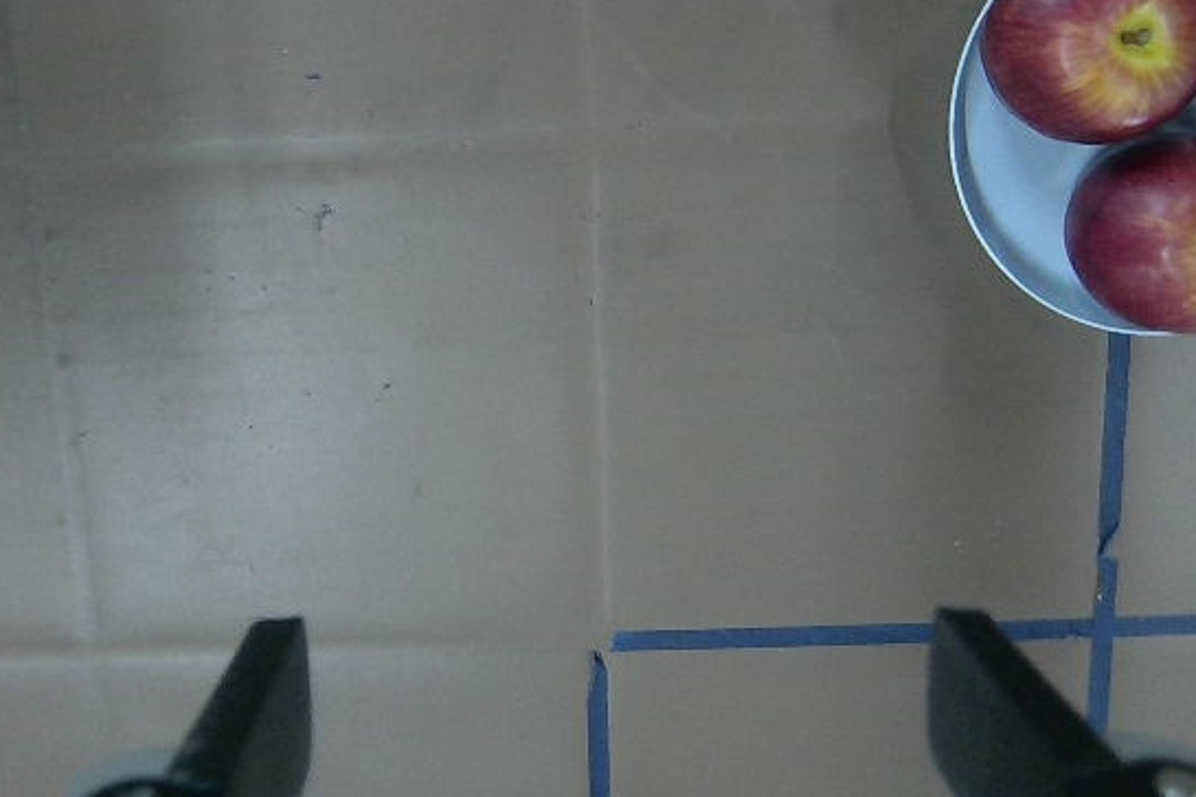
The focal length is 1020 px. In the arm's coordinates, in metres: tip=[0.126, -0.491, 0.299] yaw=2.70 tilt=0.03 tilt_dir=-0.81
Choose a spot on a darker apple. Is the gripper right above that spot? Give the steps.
Darker apple: at (1100, 29)
Spot straight below the gripper: (587, 338)
Gap right in the image ≈ 0.184 m
Gap up in the image ≈ 0.120 m
Image right, in the arm's axes = (cos(yaw), sin(yaw)) = (cos(2.70), sin(2.70)) = (-0.904, 0.427)
Image up, in the arm's axes = (-sin(yaw), cos(yaw)) = (-0.427, -0.904)
Move = gap right × image right + gap up × image up = 0.184 × (-0.904, 0.427) + 0.120 × (-0.427, -0.904) = (-0.218, -0.030) m
New position = tip + move = (0.126, -0.491) + (-0.218, -0.030) = (-0.092, -0.521) m
Distance to move = √((-0.218)² + (-0.030)²) = 0.220 m
Lined up (within 0.02 m)? 0.220 ≥ 0.02, so no
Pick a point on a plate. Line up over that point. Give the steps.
Plate: at (1012, 172)
Spot straight below the gripper: (587, 338)
Gap right in the image ≈ 0.180 m
Gap up in the image ≈ 0.070 m
Image right, in the arm's axes = (cos(yaw), sin(yaw)) = (cos(2.70), sin(2.70)) = (-0.904, 0.427)
Image up, in the arm's axes = (-sin(yaw), cos(yaw)) = (-0.427, -0.904)
Move = gap right × image right + gap up × image up = 0.180 × (-0.904, 0.427) + 0.070 × (-0.427, -0.904) = (-0.193, 0.014) m
New position = tip + move = (0.126, -0.491) + (-0.193, 0.014) = (-0.067, -0.477) m
Distance to move = √((-0.193)² + 0.014²) = 0.194 m
Already lined up (within 0.02 m)? 0.194 ≥ 0.02, so no
